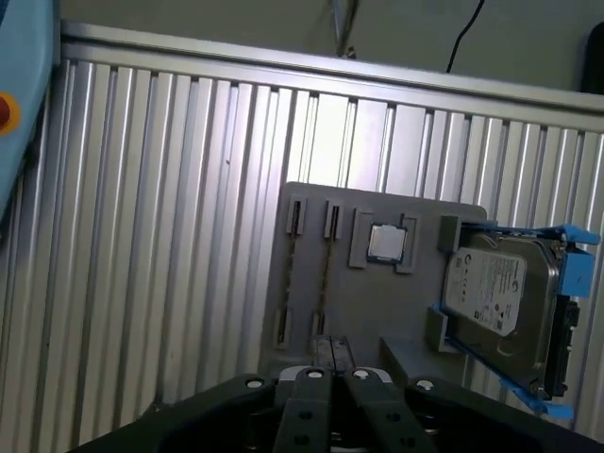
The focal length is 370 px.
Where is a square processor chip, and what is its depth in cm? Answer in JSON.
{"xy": [386, 242], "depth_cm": 35.9}
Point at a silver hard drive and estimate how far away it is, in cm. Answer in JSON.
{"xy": [495, 293], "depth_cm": 28.3}
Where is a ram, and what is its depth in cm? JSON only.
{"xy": [327, 268], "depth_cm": 36.7}
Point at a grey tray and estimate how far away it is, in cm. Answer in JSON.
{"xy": [377, 312], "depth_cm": 37.4}
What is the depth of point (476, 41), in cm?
102.4
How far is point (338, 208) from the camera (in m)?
0.349
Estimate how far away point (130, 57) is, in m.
0.364
